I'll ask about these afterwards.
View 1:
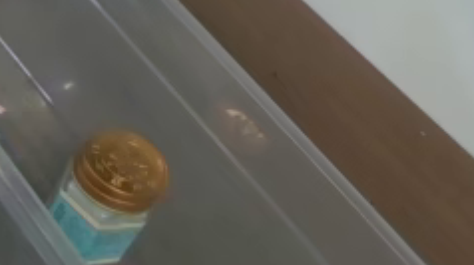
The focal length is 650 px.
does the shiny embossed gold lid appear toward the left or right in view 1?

left

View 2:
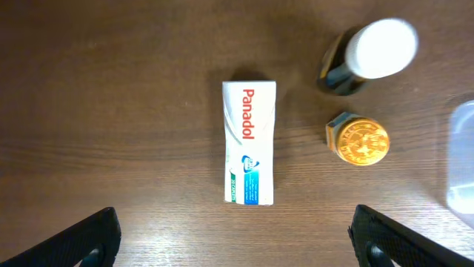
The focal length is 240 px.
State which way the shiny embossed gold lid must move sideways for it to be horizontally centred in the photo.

left

